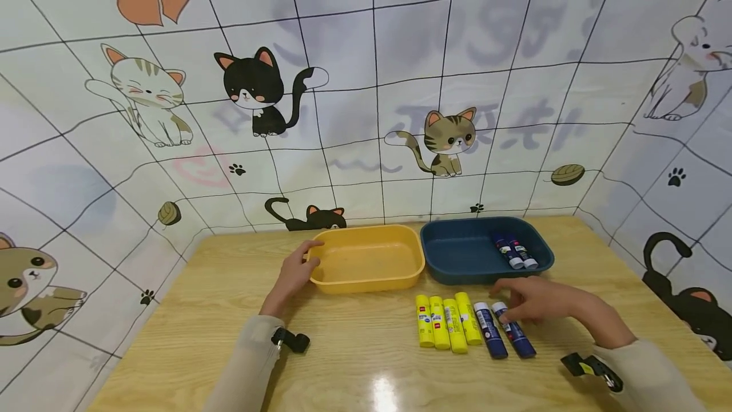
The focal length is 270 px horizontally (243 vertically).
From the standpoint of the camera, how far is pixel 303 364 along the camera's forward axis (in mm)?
463

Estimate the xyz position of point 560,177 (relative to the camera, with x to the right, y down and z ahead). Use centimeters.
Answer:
(45.1, -7.4, 61.5)

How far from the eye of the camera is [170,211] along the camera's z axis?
623mm

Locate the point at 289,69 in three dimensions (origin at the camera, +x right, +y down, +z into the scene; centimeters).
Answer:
(-12.4, -26.4, 47.1)

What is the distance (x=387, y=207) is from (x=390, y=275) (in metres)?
0.19

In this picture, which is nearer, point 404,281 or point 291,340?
point 291,340

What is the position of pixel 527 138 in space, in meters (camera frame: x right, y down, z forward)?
(0.349, -0.160, 0.570)

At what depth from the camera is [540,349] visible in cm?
44.8

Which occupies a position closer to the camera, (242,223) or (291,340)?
(291,340)

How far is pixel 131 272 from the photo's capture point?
528mm

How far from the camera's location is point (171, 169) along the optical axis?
1.945 ft

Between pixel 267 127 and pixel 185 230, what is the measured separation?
37.0 centimetres

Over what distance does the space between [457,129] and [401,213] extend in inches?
10.35

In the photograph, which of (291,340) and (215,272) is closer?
(291,340)

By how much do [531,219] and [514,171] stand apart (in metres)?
0.19

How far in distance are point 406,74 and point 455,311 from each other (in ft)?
1.56

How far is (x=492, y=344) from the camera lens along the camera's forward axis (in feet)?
1.45

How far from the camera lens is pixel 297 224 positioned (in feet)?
2.39

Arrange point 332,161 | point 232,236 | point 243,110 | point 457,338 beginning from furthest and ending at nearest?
point 232,236 > point 332,161 > point 243,110 > point 457,338

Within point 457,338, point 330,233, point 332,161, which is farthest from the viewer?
point 330,233

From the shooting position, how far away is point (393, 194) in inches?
26.26

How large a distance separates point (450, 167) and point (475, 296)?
0.31 metres

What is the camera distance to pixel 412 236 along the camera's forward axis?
631 millimetres
